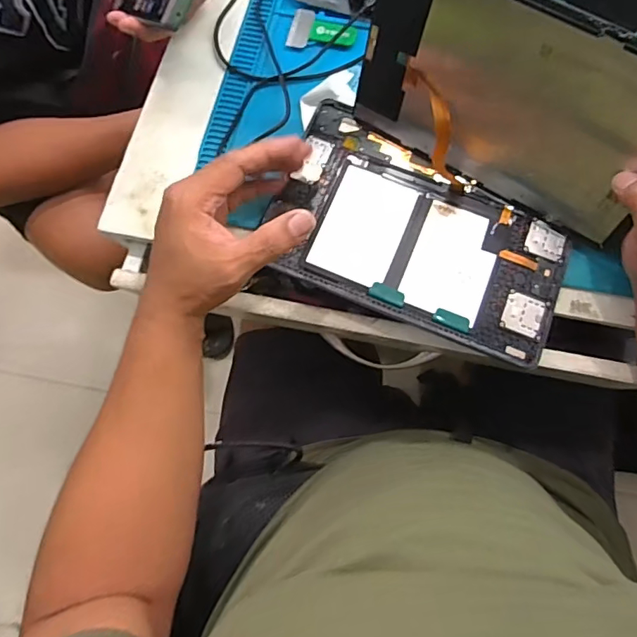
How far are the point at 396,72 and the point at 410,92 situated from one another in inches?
0.76

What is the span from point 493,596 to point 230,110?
1.399 feet

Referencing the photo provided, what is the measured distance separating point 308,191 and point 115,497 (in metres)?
0.27

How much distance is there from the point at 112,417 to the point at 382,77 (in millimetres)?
333

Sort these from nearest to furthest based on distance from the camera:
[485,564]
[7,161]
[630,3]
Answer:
[485,564] → [630,3] → [7,161]

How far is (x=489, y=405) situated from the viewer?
63.4 cm

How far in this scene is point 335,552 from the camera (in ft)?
1.14

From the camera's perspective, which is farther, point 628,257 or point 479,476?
point 479,476

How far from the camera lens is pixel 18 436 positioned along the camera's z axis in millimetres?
1295

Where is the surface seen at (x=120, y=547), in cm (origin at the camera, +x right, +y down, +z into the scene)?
(-12.9, 14.8, 39.1)

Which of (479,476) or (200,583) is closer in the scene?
(479,476)

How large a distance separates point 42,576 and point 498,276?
38.9 cm

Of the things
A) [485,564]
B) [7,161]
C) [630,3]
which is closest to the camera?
[485,564]

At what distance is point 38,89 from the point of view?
26.85 inches

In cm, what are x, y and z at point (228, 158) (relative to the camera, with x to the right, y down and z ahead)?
(-6.2, -11.8, 34.6)

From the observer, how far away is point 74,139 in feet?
2.15

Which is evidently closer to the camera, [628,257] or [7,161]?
[628,257]

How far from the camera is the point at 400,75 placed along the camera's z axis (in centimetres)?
36.3

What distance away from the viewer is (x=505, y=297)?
39.3 centimetres

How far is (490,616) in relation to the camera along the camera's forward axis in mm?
294

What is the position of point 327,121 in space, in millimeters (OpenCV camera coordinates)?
(11, -187, 432)

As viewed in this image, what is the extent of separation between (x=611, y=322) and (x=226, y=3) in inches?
18.86

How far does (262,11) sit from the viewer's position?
461mm
